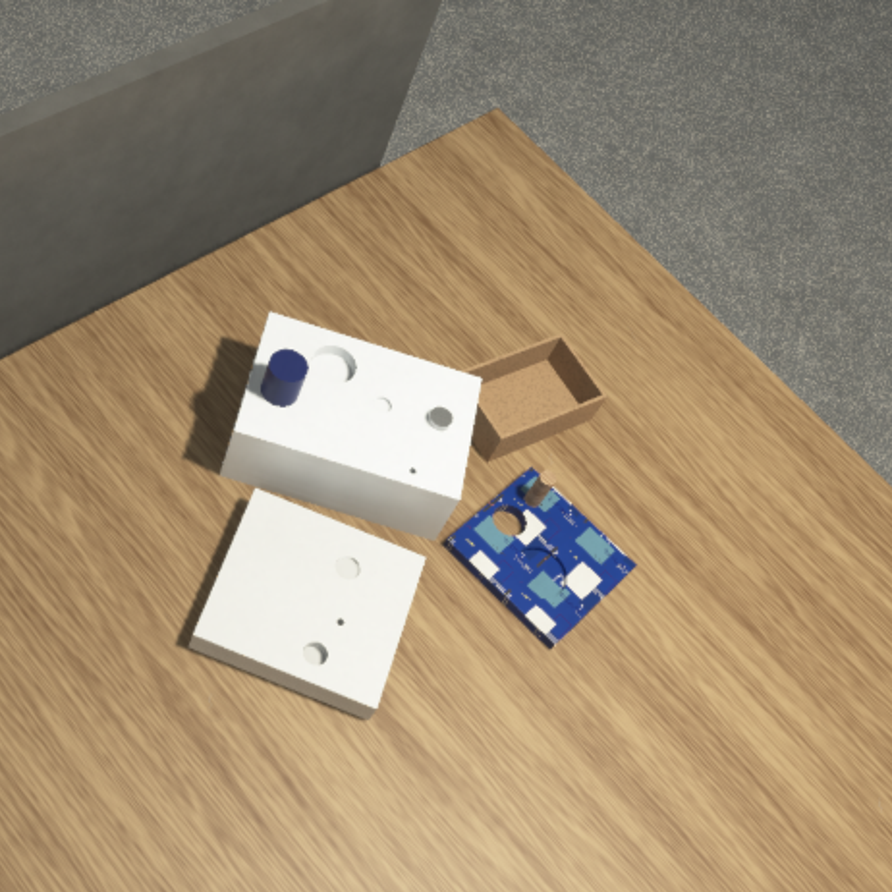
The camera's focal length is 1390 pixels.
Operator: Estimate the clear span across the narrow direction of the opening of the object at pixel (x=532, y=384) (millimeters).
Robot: 66 mm
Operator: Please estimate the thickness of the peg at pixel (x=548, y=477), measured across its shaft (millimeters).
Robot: 14 mm
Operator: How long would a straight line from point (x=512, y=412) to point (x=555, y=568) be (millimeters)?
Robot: 155 mm
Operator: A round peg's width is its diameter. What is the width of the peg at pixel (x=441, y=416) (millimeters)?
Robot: 19 mm
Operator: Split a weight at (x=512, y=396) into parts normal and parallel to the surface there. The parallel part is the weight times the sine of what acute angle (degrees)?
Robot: 0°
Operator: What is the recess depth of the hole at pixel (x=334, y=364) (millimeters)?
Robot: 12 mm
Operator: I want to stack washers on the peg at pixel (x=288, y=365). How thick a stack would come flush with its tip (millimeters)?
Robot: 34 mm
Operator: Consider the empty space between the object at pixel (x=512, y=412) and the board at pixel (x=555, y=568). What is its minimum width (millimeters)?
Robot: 23 mm
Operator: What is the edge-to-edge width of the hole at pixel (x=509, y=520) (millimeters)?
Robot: 29 mm
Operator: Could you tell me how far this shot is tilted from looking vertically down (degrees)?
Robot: 37°
